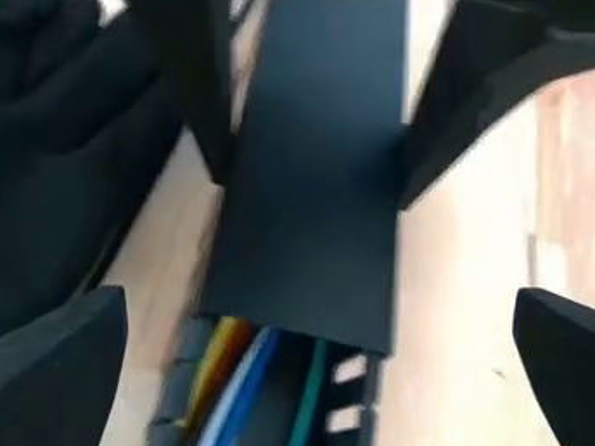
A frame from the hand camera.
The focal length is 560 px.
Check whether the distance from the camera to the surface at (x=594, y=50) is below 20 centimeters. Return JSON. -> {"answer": true}
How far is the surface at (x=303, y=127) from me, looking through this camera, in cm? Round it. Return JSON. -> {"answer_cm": 17}
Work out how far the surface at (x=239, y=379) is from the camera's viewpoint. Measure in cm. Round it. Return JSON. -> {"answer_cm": 14}
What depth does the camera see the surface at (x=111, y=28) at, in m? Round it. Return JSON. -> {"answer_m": 0.19}
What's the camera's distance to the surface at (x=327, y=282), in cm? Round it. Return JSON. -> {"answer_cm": 14}
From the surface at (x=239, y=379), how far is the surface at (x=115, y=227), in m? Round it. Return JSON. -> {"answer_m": 0.07}
